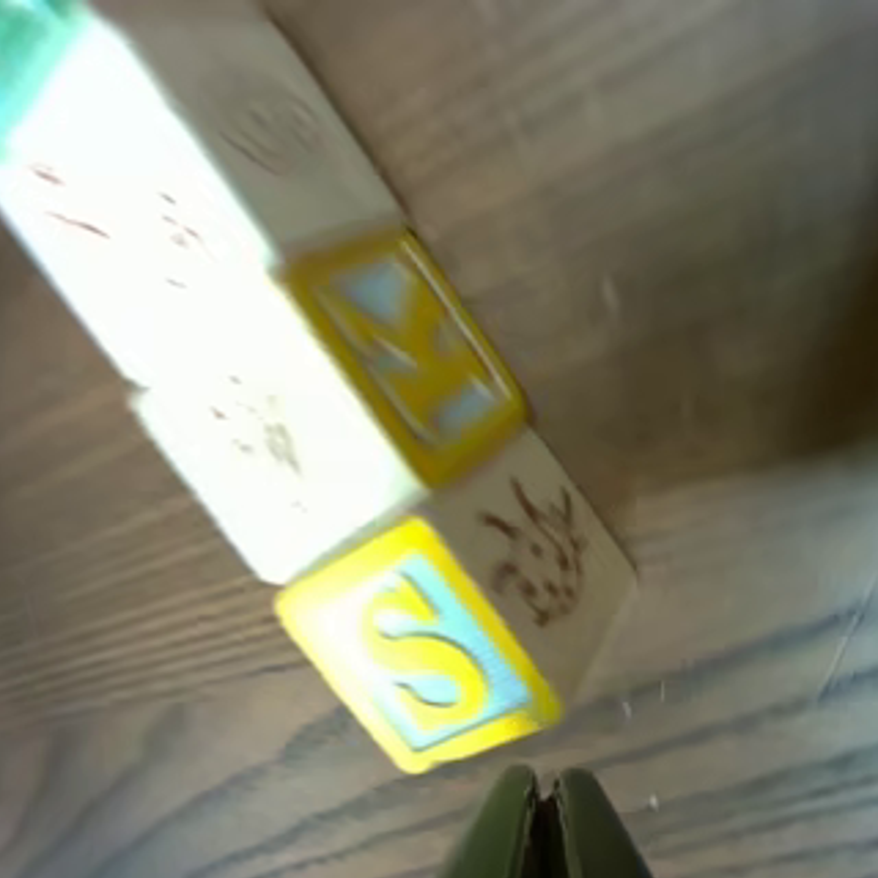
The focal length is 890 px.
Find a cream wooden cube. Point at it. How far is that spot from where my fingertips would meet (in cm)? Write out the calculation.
Where the fingertips would meet: pixel (539, 816), depth ≈ 9.5 cm
Cream wooden cube: pixel (454, 618), depth ≈ 10.3 cm
Forward = object depth - fingertip depth = 10.3 - 9.5 = 0.8 cm
Right of the fingertips ≈ -1.0 cm
Down from the fingertips ≈ -2.0 cm
Distance = √(forward² + right² + down²) = √(0.8² + (-1.0)² + (-2.0)²) = 2.4 cm
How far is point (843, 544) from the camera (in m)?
0.116
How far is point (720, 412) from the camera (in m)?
0.115
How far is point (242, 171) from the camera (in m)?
0.099
